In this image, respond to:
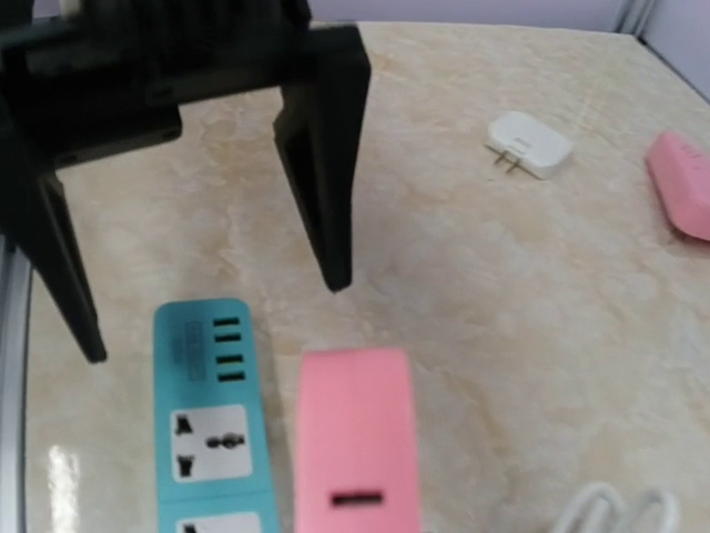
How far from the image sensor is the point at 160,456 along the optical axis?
0.748 feet

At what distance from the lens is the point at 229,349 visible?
0.268 m

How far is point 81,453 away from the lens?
25.1cm

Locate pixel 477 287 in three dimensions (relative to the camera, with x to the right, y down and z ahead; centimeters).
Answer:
(8.1, 1.3, 35.5)

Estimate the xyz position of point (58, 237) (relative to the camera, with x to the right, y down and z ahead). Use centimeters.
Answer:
(-8.4, -0.9, 15.3)

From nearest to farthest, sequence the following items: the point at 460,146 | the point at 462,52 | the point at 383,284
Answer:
the point at 383,284, the point at 460,146, the point at 462,52

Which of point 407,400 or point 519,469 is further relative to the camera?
point 519,469

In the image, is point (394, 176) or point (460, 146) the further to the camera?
point (460, 146)

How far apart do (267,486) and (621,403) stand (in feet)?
0.696

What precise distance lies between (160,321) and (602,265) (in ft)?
0.978

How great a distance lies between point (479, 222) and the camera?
1.299 ft

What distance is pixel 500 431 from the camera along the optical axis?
0.290m

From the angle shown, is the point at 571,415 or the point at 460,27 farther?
the point at 460,27

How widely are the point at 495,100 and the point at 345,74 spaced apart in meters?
0.380

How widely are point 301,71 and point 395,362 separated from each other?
0.410 ft

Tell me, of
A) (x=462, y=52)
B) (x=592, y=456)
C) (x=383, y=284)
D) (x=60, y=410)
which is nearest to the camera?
(x=60, y=410)

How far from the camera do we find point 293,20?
0.549 feet

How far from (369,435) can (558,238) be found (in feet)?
1.169

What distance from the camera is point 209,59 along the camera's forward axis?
15.8 centimetres

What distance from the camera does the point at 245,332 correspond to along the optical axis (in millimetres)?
276

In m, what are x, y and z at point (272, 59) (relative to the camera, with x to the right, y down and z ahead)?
(-0.024, -0.063, 0.166)

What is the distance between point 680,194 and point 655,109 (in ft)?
0.715

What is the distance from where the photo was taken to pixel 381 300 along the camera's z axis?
0.338m
